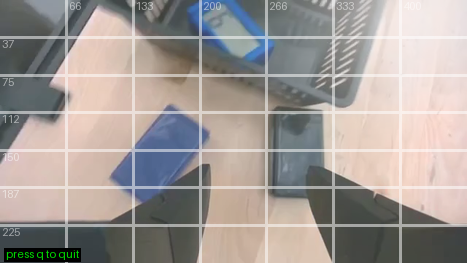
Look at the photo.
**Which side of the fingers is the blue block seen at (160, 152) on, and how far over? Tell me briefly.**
5.8 cm left.

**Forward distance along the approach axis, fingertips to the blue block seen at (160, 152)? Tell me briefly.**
Roughly 4.1 cm.

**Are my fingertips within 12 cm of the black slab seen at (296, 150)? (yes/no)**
yes

